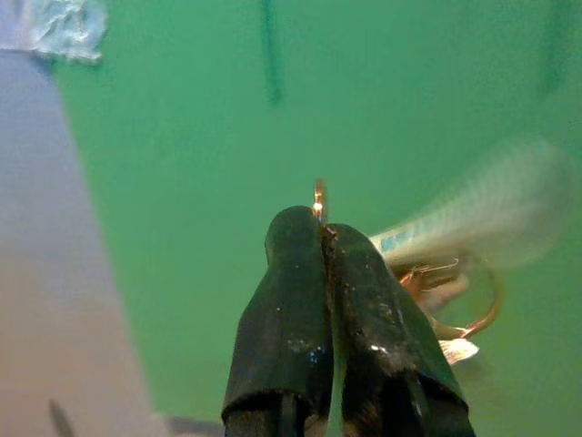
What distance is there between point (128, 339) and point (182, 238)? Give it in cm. 11.0 cm
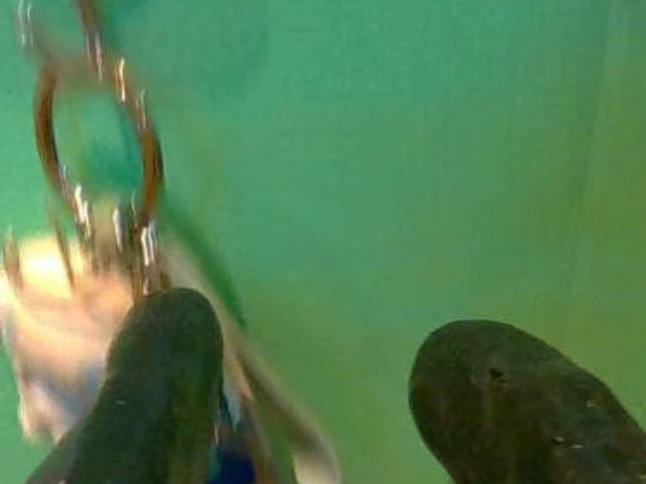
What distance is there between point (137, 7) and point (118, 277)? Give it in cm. 4.6 cm
